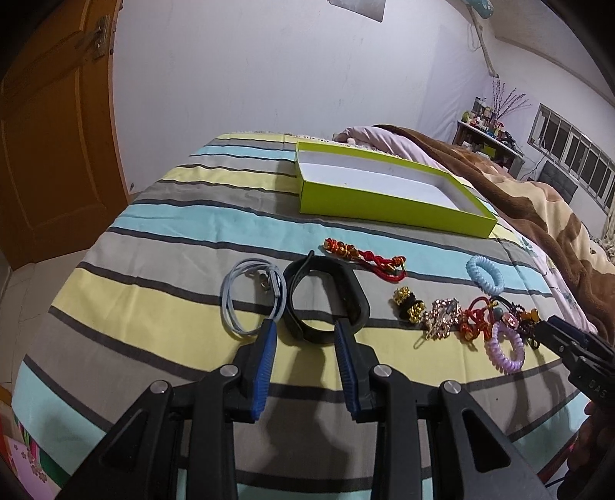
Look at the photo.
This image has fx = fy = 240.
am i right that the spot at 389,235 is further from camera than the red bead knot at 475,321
Yep
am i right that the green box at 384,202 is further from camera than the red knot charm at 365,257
Yep
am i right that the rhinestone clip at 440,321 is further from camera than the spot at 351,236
Nope
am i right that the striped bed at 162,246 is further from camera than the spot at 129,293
Yep
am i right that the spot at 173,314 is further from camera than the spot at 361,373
Yep
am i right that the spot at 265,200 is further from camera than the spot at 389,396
Yep
